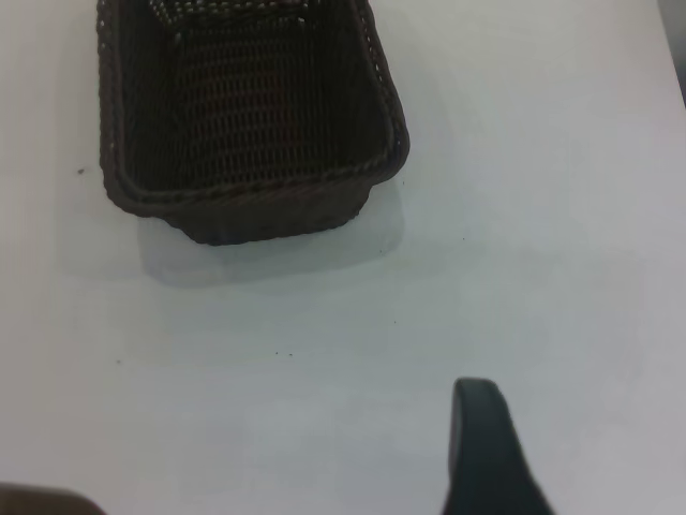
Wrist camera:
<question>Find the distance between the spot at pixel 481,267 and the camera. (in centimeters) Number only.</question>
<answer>49.8</answer>
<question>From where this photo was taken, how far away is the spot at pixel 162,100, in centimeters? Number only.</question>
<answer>51.1</answer>
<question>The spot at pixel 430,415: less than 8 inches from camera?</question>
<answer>Nope.</answer>
